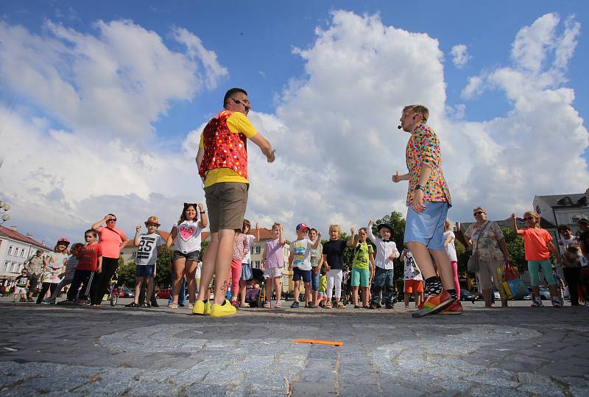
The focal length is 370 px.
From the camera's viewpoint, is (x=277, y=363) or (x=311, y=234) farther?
(x=311, y=234)

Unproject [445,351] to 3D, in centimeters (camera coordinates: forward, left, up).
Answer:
(201, -83, -84)

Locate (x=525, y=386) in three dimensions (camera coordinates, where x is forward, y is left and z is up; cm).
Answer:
(141, -89, -72)

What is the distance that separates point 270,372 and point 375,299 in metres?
7.60

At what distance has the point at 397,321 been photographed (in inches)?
146

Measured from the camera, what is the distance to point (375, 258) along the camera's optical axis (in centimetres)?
932

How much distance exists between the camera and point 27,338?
2281mm

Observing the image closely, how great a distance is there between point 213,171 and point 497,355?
10.4 feet

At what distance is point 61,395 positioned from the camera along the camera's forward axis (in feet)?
4.14

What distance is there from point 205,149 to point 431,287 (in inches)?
124

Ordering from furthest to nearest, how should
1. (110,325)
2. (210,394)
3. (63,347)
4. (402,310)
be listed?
(402,310), (110,325), (63,347), (210,394)

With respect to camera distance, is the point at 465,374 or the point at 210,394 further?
the point at 465,374

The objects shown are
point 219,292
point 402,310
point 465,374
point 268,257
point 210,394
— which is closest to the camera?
point 210,394

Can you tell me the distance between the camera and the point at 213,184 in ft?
13.5

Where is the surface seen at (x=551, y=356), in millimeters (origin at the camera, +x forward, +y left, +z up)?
(1913, -1344, -827)

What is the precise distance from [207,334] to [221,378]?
3.78ft

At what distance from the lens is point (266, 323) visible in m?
3.28

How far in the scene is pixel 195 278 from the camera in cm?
744

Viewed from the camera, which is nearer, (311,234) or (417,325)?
(417,325)

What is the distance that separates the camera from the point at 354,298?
8.90 metres

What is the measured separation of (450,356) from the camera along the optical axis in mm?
1907

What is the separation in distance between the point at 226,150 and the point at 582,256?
34.1 feet

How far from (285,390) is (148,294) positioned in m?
7.55
